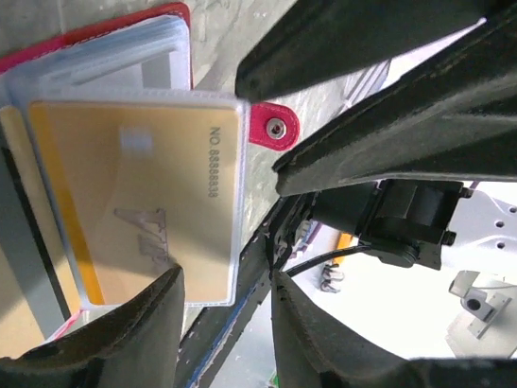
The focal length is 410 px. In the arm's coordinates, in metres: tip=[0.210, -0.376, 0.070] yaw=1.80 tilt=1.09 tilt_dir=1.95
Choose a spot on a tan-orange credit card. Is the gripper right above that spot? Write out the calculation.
Tan-orange credit card: pixel (140, 160)
Where the gripper would land: (221, 275)
Error right in the picture ~ -0.007 m
Error up in the picture ~ 0.048 m
Picture right, in the arm's axes = (cos(yaw), sin(yaw)) = (cos(1.80), sin(1.80)) = (-0.227, 0.974)
Picture up, in the arm's axes = (-sin(yaw), cos(yaw)) = (-0.974, -0.227)
Move = error right * picture right + error up * picture up = -0.007 * (-0.227, 0.974) + 0.048 * (-0.974, -0.227) = (-0.045, -0.018) m
Target = tip + move = (0.210, -0.376) + (-0.045, -0.018) = (0.165, -0.394) m
Length of the move = sqrt((-0.045)**2 + (-0.018)**2) = 0.048 m
Lined up (within 0.02 m)? 0.048 >= 0.02, so no
